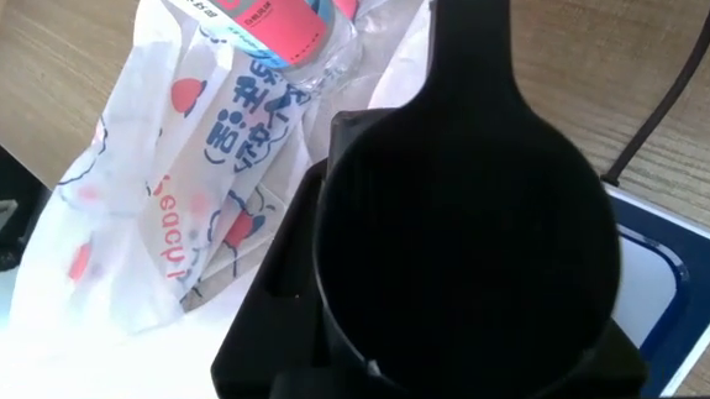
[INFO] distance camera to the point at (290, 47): 8 inches
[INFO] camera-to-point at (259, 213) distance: 11 inches
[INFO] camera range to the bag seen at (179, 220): 12 inches
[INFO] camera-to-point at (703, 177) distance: 7 inches
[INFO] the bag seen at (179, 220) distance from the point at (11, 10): 16 inches
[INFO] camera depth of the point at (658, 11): 8 inches
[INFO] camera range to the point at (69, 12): 17 inches
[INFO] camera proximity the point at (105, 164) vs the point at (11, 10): the point at (105, 164)
